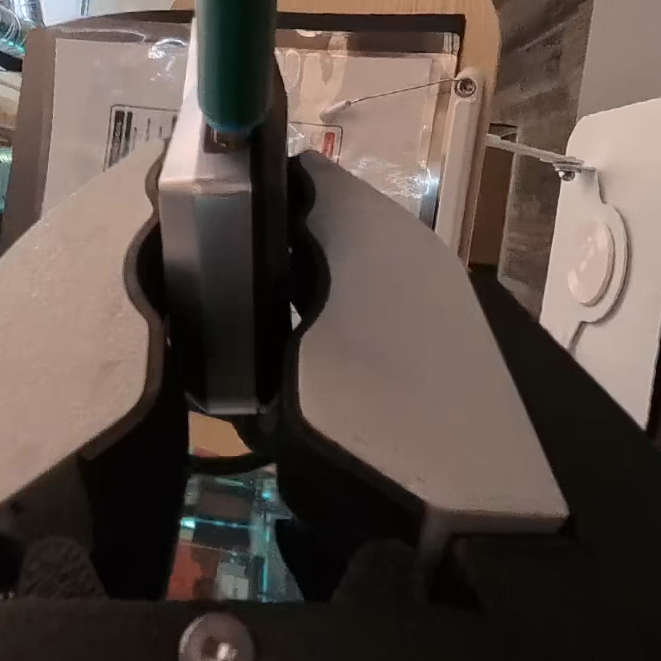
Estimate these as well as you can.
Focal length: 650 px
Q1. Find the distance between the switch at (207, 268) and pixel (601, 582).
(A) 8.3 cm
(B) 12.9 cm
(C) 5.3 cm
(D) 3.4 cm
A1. C

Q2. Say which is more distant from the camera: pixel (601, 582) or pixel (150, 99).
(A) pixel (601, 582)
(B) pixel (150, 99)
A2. B

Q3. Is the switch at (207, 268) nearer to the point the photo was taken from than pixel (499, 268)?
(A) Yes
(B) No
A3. A

